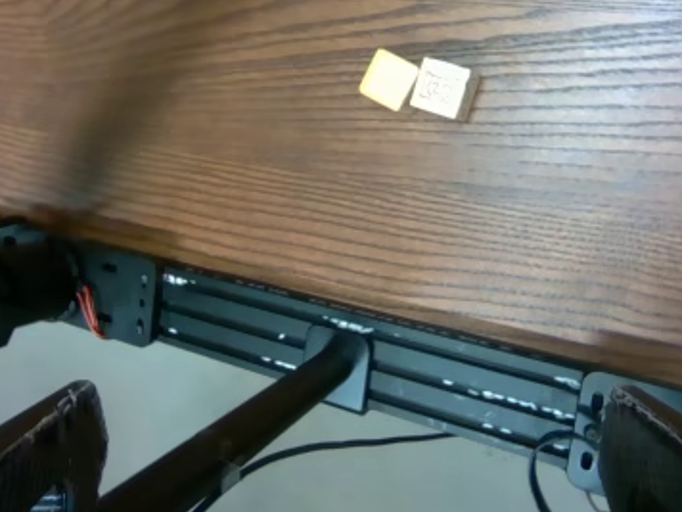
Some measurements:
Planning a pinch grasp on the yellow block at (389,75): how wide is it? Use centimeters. Roughly 3.0 cm.
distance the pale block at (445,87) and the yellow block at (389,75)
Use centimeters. Roughly 3.6 cm.
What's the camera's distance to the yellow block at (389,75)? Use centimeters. Roughly 38.1 cm.
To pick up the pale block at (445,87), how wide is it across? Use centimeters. Roughly 3.3 cm.
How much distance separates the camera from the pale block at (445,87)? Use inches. Roughly 14.5 in.
